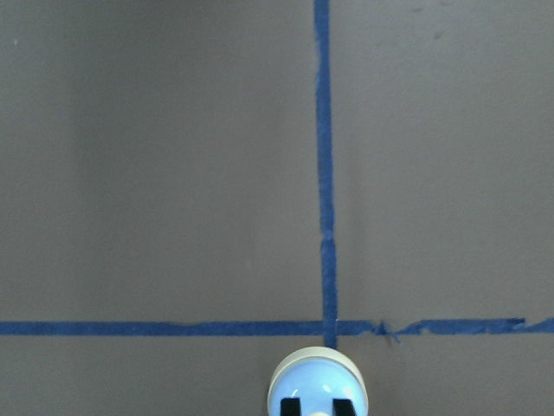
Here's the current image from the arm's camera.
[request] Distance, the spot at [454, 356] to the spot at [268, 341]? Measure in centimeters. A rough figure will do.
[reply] Roughly 12 cm in a straight line.
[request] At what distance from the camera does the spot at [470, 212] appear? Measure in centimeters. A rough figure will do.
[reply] 26 cm from the camera.
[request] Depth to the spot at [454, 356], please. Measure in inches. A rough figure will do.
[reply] Its depth is about 10 in.
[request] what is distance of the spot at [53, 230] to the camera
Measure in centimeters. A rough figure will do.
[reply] Around 28 cm.
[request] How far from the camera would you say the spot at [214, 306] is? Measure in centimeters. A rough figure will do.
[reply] 27 cm from the camera.
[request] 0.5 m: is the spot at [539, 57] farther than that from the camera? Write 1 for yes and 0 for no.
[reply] 0
